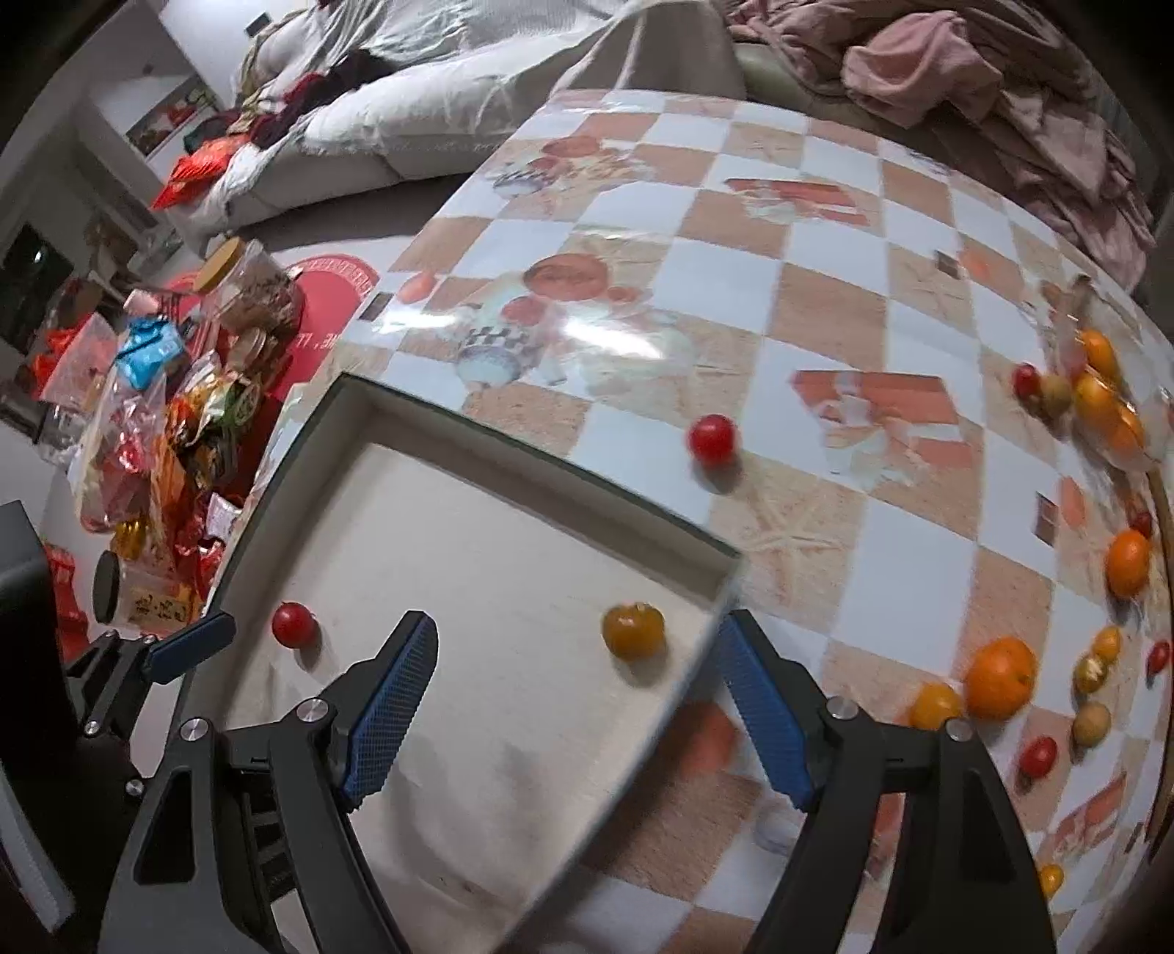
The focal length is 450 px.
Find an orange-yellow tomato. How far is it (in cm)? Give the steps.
Location: (634, 629)
Edges: (602, 636), (664, 627)
Apparent size = sqrt((664 - 602)^2 + (636 - 627)^2) = 63 px
Actual size: about 2.2 cm
Distance = focal length * actual size / apparent size = 450 * 2.2 / 63 = 15.7 cm
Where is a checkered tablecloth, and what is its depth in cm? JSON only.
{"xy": [830, 293], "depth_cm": 20.0}
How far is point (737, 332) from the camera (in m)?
0.203
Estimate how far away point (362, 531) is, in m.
0.207
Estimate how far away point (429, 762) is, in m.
0.161
